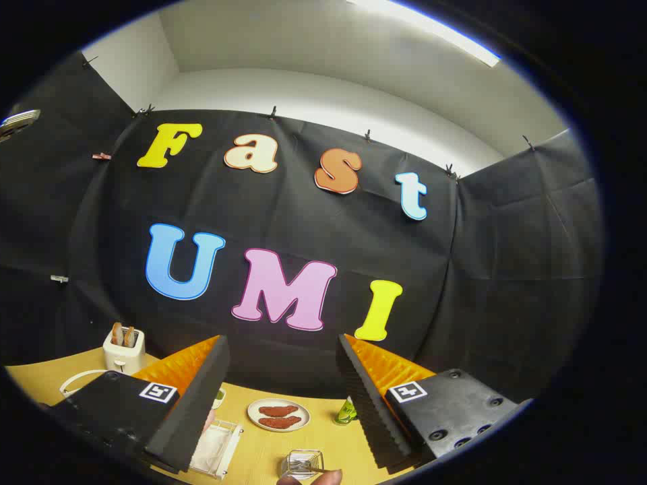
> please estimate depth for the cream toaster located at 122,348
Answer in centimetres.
approx. 35.7 centimetres
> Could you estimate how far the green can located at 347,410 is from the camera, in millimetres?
approx. 466 millimetres
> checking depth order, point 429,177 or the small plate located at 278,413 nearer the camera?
the small plate located at 278,413
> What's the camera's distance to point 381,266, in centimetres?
approx. 89.7 centimetres
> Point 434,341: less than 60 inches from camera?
yes
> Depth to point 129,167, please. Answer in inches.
approx. 26.7 inches
